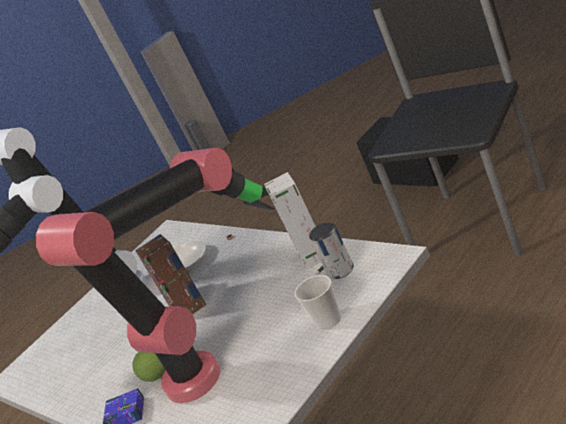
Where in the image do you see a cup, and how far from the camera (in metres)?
(319, 301), 1.774 metres

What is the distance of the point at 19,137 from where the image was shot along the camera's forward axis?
6.568ft

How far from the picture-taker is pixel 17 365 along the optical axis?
2236 mm

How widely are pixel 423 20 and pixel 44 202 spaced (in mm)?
1555

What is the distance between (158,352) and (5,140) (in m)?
0.636

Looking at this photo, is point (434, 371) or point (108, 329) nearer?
point (108, 329)

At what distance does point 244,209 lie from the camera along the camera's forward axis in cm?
396.8

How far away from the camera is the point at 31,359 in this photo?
7.325 ft

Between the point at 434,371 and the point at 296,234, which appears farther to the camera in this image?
the point at 434,371

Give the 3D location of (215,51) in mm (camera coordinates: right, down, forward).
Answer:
(-367, -871, 4610)

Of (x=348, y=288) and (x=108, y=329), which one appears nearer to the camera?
(x=348, y=288)

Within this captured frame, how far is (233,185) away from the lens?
2032mm

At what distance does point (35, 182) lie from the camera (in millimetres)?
1929

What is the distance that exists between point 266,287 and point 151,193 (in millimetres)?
424

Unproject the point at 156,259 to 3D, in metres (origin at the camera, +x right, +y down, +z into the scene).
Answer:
(-0.300, 0.112, 2.004)

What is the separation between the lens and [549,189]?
311.5 cm

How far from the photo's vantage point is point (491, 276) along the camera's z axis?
9.327ft

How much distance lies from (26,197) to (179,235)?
0.619 metres
